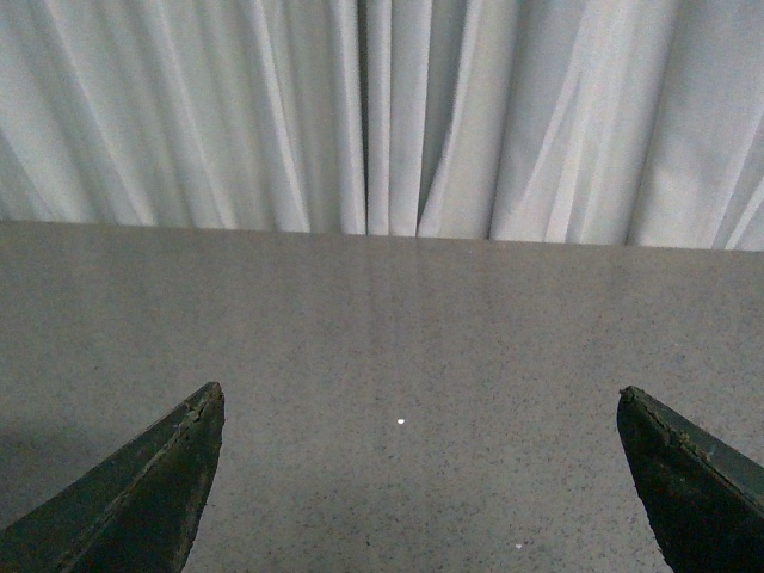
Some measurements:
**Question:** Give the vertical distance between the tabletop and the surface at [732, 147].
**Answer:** 5.8in

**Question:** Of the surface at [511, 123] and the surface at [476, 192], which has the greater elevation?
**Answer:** the surface at [511, 123]

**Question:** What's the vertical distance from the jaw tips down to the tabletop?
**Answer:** 9.3in

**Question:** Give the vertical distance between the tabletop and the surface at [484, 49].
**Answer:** 9.7in

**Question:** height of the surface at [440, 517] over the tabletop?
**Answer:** 0.0in

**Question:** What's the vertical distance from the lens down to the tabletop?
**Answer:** 12.2in

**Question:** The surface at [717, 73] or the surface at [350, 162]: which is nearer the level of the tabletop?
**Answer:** the surface at [350, 162]

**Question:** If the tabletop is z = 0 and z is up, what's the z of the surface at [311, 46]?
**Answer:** 9.9in

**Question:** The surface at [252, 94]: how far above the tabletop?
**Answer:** 7.7in

